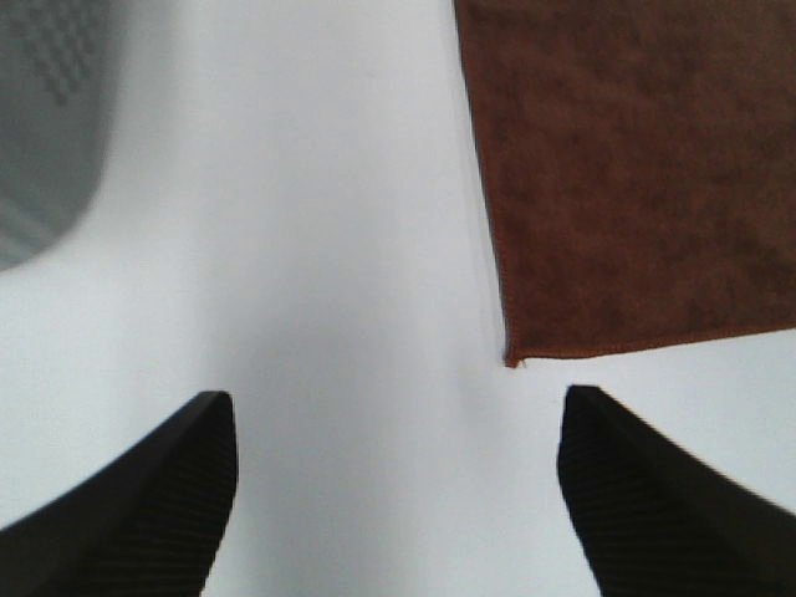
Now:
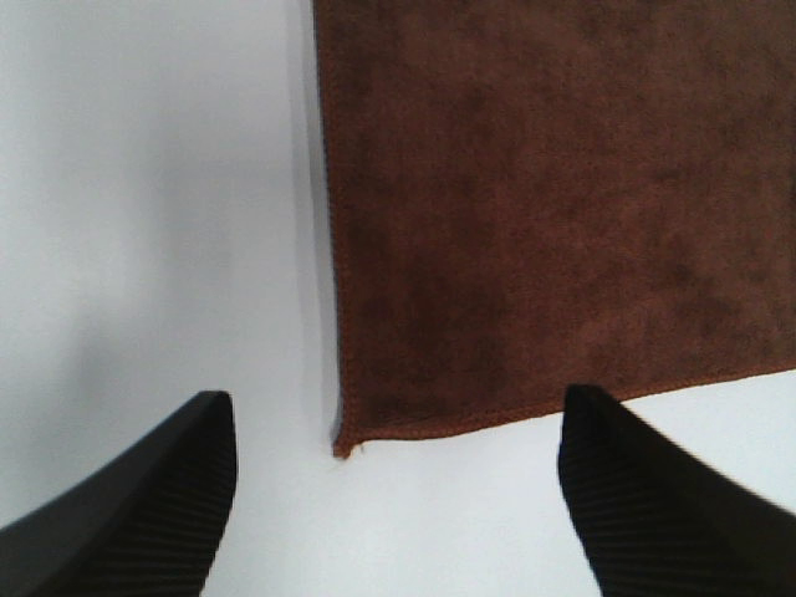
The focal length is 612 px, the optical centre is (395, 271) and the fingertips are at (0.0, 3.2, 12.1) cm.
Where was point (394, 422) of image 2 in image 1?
[545, 346]
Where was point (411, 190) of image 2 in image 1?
[538, 195]
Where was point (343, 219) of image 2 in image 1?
[497, 213]
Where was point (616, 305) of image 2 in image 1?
[699, 269]
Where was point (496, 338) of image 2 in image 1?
[611, 291]
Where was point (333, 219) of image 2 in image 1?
[490, 214]
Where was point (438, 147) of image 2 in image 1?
[553, 168]
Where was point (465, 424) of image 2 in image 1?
[597, 350]
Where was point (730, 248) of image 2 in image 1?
[785, 226]
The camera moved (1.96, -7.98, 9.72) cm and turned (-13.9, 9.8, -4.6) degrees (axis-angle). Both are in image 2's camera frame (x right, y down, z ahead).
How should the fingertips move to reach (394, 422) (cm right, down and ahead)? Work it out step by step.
Same point in image 1: (545, 346)
Lens distortion: small
With the camera's turn undone = (545, 346) rotated by (13.9, -9.8, 4.6) degrees = (437, 204)
Disparity in y = 204 - 422 = -218 px
Pixels from centre = 204 - 271 = -67 px
Depth = (focal length × move down - pixels from centre × move ahead) / disparity = (612 × (-7.98) - (-67) × 9.72) / (-218) = (-4883.76 - (-651.24)) / (-218) = -4232.52 / (-218) = 19.4 cm
Right of the camera = (x - centre x) × depth / focal length = (394 - 395) × 19.4 / 612 = 0.0 cm
Down from the camera = (y - centre y) × depth / focal length = (422 - 271) × 19.4 / 612 = 4.8 cm
From the fingertips = (right, down, depth) - fingertips = (0.0, 4.8, 19.4) - (0.0, 3.2, 12.1) = (0.0, 1.6, 7.3) cm
Between the fingers? no
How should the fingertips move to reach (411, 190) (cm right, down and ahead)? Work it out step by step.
Same point in image 1: (538, 195)
Lens distortion: small
With the camera's turn undone = (538, 195) rotated by (13.9, -9.8, 4.6) degrees = (448, 49)
Disparity in y = 49 - 190 = -141 px
Pixels from centre = 49 - 271 = -222 px
Depth = (focal length × move down - pixels from centre × move ahead) / disparity = (612 × (-7.98) - (-222) × 9.72) / (-141) = (-4883.76 - (-2157.84)) / (-141) = -2725.92 / (-141) = 19.3 cm
Right of the camera = (x - centre x) × depth / focal length = (411 - 395) × 19.3 / 612 = 0.5 cm
Down from the camera = (y - centre y) × depth / focal length = (190 - 271) × 19.3 / 612 = -2.6 cm
From the fingertips = (right, down, depth) - fingertips = (0.5, -2.6, 19.3) - (0.0, 3.2, 12.1) = (0.5, -5.8, 7.2) cm
Between the fingers? no
